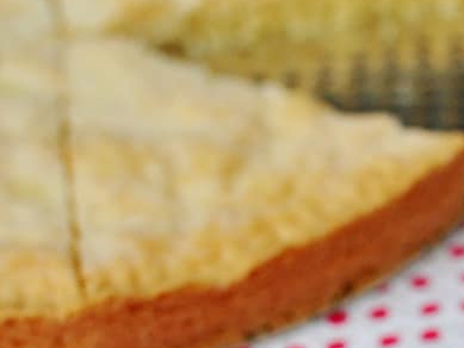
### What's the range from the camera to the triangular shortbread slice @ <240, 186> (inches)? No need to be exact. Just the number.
19

